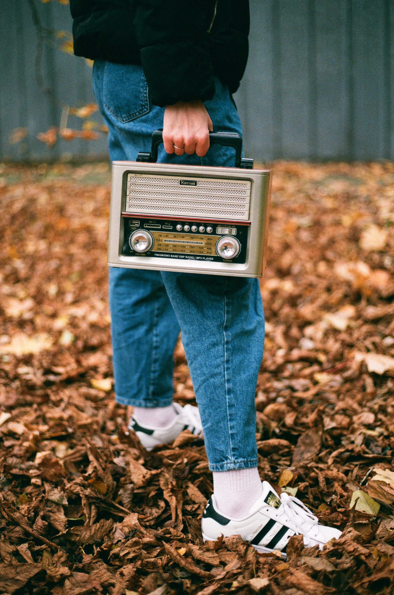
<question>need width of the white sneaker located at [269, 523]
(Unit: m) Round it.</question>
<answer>0.1 meters</answer>
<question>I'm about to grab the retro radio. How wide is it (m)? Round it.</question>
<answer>0.3 meters</answer>
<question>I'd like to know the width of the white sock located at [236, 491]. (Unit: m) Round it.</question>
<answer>0.1 meters</answer>
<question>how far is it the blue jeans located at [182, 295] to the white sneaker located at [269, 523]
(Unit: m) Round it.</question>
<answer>0.4 meters</answer>
